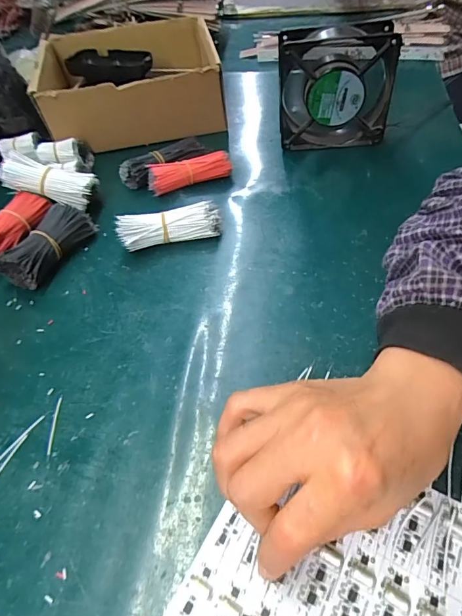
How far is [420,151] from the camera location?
17.74 inches

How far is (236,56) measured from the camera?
678 mm

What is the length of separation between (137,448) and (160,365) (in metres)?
0.06

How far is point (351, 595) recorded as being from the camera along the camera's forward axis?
0.22 m

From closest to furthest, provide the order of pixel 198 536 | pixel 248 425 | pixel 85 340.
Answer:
pixel 248 425 < pixel 198 536 < pixel 85 340

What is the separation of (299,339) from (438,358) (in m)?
0.11

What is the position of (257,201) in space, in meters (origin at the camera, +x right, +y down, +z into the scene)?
(0.029, -0.114, 0.430)

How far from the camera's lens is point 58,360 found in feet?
1.09

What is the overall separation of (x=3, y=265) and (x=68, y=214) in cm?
8.0

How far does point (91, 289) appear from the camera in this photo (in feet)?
1.24

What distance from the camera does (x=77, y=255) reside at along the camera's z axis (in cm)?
40.9

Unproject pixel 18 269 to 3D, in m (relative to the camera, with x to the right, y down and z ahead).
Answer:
(-0.188, -0.034, 0.367)

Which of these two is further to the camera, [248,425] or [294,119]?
[294,119]

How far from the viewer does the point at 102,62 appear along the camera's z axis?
0.55 metres

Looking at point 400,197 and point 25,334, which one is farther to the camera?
point 400,197

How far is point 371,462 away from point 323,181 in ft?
1.11

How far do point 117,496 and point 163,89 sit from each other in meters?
0.42

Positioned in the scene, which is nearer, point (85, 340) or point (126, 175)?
point (85, 340)

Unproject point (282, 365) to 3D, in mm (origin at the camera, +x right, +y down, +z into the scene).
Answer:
(39, 43, 306)

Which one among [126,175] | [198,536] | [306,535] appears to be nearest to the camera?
[306,535]

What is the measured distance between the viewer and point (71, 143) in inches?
19.27

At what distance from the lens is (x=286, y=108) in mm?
451

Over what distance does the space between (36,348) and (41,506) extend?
0.415 feet
